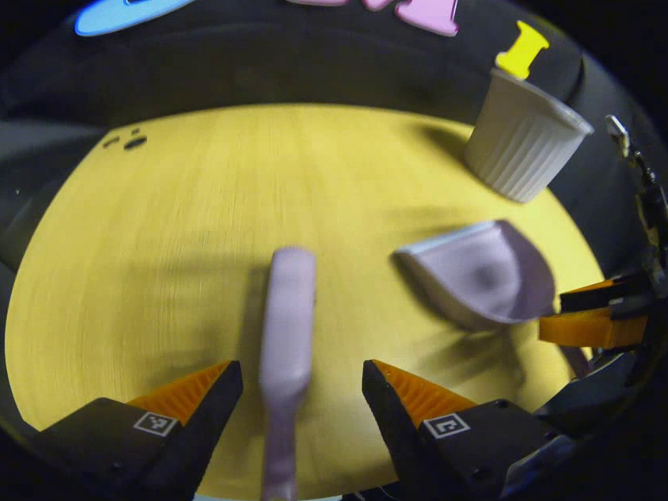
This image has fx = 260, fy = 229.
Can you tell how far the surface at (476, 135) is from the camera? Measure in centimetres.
37cm
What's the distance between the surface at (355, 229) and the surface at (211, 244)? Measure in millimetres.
164mm
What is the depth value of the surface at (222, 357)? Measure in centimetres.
19cm
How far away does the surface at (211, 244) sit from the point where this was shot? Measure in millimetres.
251mm
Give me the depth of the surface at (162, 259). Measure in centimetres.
23cm
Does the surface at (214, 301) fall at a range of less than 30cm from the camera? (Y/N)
Y
